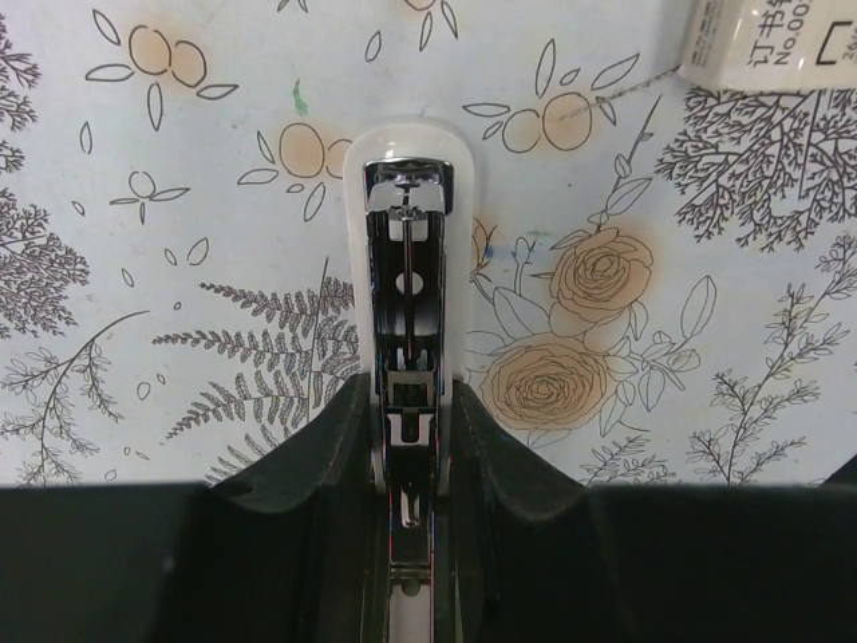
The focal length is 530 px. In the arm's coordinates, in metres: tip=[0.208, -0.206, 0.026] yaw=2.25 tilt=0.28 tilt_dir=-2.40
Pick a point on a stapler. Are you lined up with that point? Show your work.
Stapler: pixel (403, 521)
Where the gripper would land: (413, 389)
Error right in the image ≈ -0.002 m
Error up in the image ≈ -0.018 m
Image right, in the arm's axes = (cos(yaw), sin(yaw)) = (cos(2.25), sin(2.25)) = (-0.628, 0.778)
Image up, in the arm's axes = (-sin(yaw), cos(yaw)) = (-0.778, -0.628)
Move = error right × image right + error up × image up = -0.002 × (-0.628, 0.778) + (-0.018) × (-0.778, -0.628) = (0.015, 0.010) m
Goal = tip + move = (0.208, -0.206) + (0.015, 0.010) = (0.223, -0.196) m
Distance to move = √(0.015² + 0.010²) = 0.018 m
Lined up (within 0.02 m)? 0.018 < 0.02, so yes
